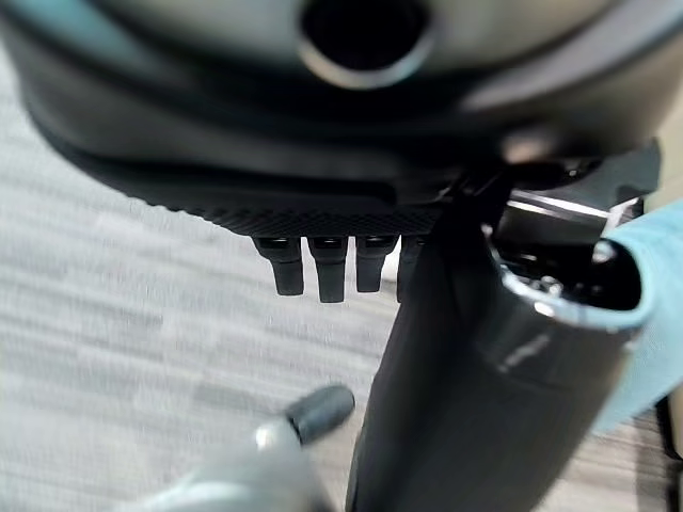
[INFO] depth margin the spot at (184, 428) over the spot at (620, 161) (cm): 46
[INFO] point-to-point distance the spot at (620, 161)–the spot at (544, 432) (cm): 5
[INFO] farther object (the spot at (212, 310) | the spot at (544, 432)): spot at (212, 310)
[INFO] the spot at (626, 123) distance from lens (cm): 6
